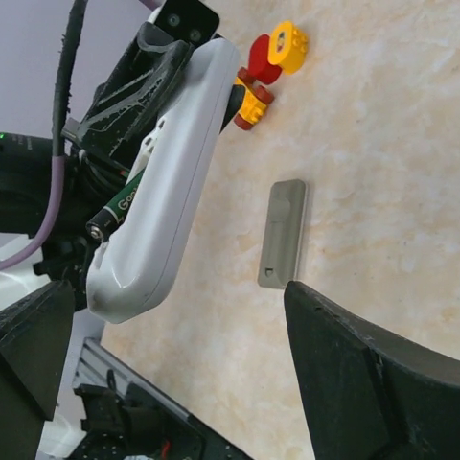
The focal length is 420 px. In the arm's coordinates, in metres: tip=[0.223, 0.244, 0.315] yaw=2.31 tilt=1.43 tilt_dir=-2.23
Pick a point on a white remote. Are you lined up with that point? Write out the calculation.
White remote: pixel (164, 182)
Where the gripper would land if lowered vertically: (176, 289)
Error right in the picture ≈ 0.009 m, after correcting for the viewing angle (in raw pixels, the point is left of the landing spot)
Error up in the picture ≈ 0.035 m
Picture right, in the arm's axes = (cos(yaw), sin(yaw)) = (cos(2.31), sin(2.31)) = (-0.674, 0.739)
Picture up, in the arm's axes = (-sin(yaw), cos(yaw)) = (-0.739, -0.674)
Move = error right × picture right + error up × picture up = 0.009 × (-0.674, 0.739) + 0.035 × (-0.739, -0.674) = (-0.032, -0.017) m
Target = tip + move = (0.223, 0.244) + (-0.032, -0.017) = (0.191, 0.227) m
Distance to move = √((-0.032)² + (-0.017)²) = 0.036 m
Lined up (within 0.02 m)? 0.036 ≥ 0.02, so no
